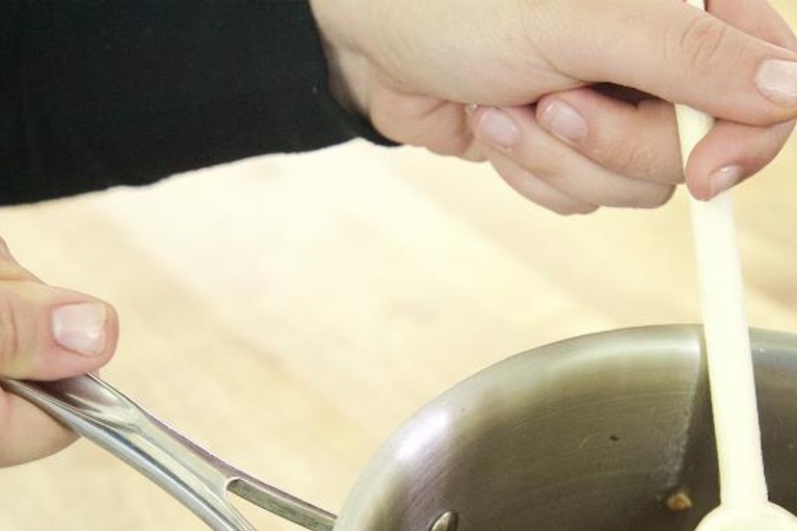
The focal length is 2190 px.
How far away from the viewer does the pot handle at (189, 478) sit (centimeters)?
49.4 cm.
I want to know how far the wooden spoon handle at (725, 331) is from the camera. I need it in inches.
20.9 in.
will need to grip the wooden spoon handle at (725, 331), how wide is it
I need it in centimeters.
1.1 cm.
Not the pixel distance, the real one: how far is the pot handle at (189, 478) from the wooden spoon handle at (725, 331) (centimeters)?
13.5 cm.
